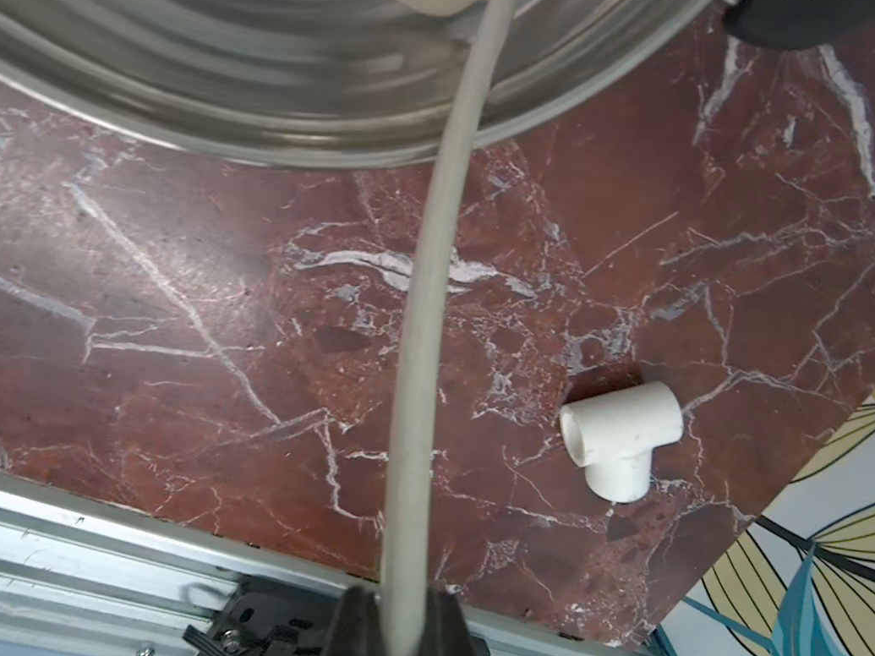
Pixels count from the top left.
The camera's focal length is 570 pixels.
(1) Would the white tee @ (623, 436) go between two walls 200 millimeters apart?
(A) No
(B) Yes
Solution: B
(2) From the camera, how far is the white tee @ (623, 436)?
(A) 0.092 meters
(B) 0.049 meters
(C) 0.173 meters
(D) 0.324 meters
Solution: D
